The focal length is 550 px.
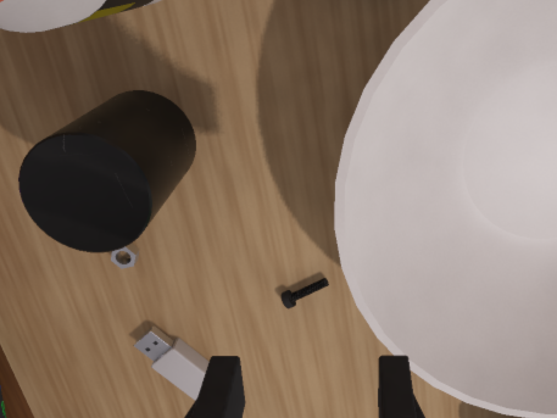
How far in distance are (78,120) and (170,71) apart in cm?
4.3

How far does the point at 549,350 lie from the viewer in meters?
0.21

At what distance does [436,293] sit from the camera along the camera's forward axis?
0.21 meters

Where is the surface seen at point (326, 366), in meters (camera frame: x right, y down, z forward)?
(0.023, 0.073, 0.258)

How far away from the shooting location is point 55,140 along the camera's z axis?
6.49 inches

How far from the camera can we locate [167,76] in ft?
0.69

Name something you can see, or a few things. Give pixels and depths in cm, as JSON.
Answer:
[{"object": "nut", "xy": [124, 261], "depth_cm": 24.2}, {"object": "bolt", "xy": [302, 293], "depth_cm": 23.7}, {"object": "cylinder", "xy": [107, 171], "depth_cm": 16.7}, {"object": "plug", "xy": [174, 360], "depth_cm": 25.4}]

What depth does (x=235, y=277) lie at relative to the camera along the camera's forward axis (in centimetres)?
24.3

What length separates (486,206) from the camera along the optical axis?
212mm

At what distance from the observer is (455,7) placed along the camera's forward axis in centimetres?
14.9

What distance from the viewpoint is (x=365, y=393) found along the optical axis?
0.26 metres

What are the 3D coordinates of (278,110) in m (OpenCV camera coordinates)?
(0.000, -0.037, 0.210)
